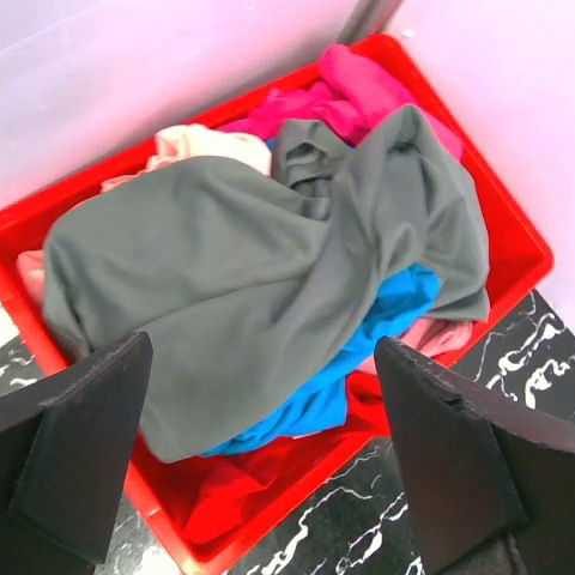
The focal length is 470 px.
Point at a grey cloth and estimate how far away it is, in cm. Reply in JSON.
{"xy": [249, 274], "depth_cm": 28.9}
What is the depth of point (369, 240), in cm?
30.2
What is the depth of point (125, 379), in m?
0.123
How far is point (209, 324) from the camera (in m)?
0.290
